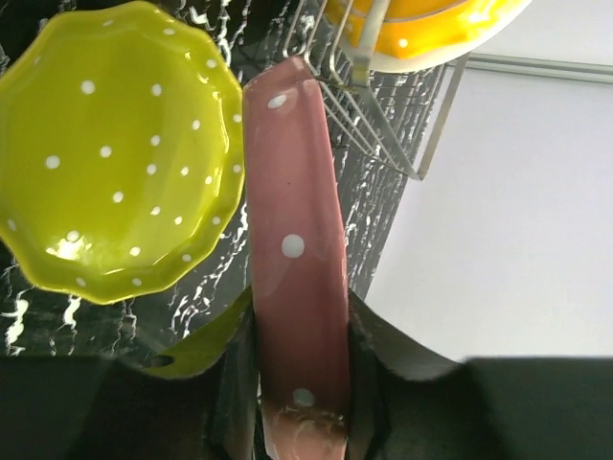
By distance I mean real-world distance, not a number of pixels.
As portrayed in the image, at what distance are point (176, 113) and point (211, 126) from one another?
36mm

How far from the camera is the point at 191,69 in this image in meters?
0.267

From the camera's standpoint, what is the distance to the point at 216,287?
0.394 m

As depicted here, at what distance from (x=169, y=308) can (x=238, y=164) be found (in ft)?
0.479

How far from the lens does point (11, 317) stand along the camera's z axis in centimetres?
22.7

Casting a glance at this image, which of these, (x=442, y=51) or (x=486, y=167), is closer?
(x=442, y=51)

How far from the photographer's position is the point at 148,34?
0.228m

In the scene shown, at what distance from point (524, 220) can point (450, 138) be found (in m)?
0.252

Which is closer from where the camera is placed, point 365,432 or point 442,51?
point 365,432

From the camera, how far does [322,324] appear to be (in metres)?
0.108

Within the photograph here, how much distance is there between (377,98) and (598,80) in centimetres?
53.4

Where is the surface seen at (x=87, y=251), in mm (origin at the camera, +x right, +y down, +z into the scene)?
(-146, 12, 246)

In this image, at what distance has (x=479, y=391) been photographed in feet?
0.128

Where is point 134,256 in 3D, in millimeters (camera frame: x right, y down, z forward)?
(-130, 17, 279)

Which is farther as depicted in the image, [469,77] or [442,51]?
[469,77]

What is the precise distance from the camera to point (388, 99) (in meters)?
0.633

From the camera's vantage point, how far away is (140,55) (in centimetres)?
23.2

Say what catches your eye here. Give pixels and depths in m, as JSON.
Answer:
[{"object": "yellow plate", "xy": [116, 154], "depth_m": 0.241}]
